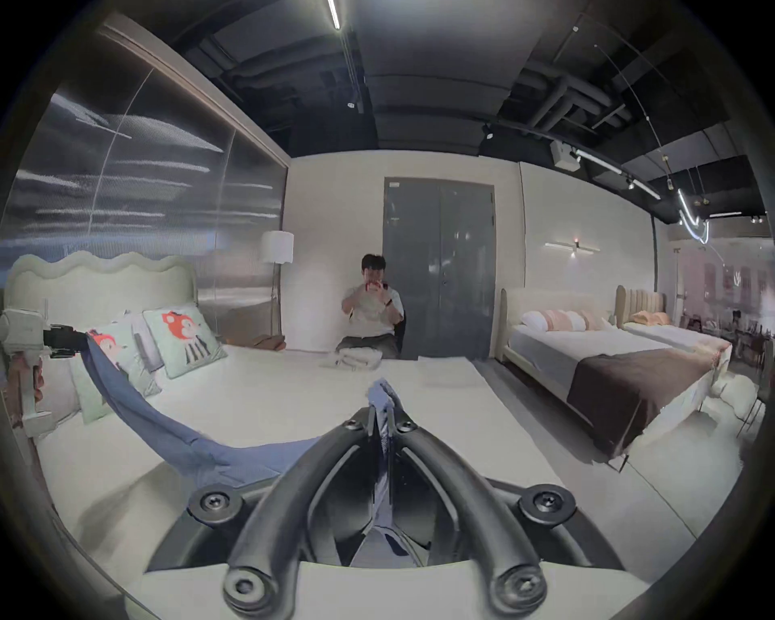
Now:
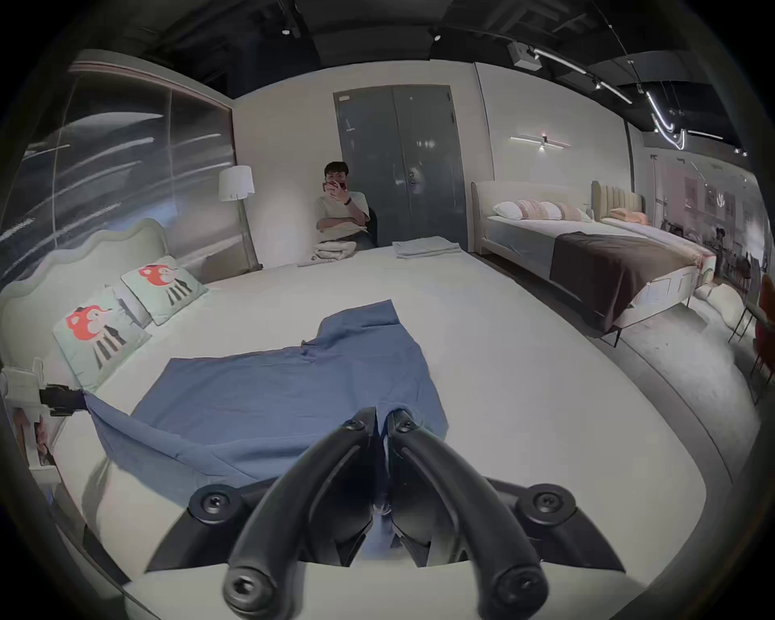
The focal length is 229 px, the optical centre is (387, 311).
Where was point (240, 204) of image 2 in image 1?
[277, 265]
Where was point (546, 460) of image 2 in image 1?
out of view
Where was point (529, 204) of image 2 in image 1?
[555, 314]
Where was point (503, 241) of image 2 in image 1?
[525, 354]
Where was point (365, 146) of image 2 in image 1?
[406, 237]
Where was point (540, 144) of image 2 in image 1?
[572, 250]
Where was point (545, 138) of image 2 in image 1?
[577, 244]
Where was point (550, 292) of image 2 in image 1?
[564, 412]
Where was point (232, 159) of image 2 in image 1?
[278, 213]
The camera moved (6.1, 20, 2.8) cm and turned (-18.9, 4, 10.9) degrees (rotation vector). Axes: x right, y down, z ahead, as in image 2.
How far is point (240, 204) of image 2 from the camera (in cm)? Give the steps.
In image 1: (277, 265)
Lens distortion: too large to triangulate
Depth ≈ 228.2 cm
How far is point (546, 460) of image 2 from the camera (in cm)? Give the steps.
In image 1: out of view, so can't triangulate
Depth ≈ 18.2 cm
